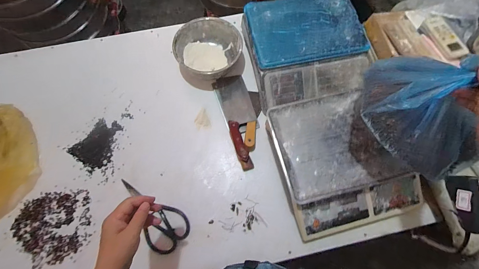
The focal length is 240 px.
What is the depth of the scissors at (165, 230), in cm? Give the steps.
Edges: (127, 181), (156, 252)
Physical span across the view: about 19.9 cm
Span in the image = sqrt((156 - 127)^2 + (252 - 181)^2) = 77 px
Distance from the camera = focal length * physical span / span in the image = 240 * 19.9 / 77 = 62.0 cm
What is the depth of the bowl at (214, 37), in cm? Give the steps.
Edges: (172, 48), (242, 48)
Physical span across the view: about 22.0 cm
Span in the image = 242 - 172 = 70 px
Distance from the camera = focal length * physical span / span in the image = 240 * 22.0 / 70 = 75.4 cm
